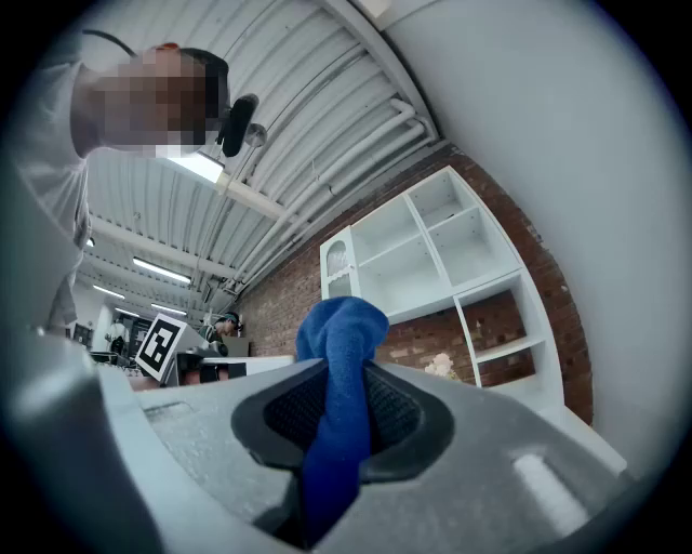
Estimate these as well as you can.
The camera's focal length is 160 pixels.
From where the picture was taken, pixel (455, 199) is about 0.88 m away.
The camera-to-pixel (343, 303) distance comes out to 0.13 m.
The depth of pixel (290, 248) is 2.14 m.
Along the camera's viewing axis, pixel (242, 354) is 2.14 m out.
